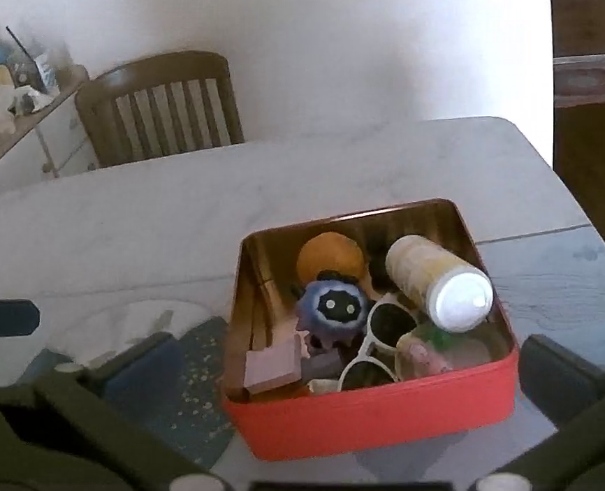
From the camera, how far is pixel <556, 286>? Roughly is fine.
39 cm.

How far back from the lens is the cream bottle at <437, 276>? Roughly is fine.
32 cm.

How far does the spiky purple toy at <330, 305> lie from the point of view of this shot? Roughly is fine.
36 cm.

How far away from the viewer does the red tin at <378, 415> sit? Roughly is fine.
30 cm.

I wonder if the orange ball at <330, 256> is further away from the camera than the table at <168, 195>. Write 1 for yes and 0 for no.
0

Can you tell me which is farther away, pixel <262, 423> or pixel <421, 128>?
Pixel <421, 128>.

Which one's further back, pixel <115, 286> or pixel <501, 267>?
Pixel <115, 286>.

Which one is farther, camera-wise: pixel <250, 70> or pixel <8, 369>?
Pixel <250, 70>.

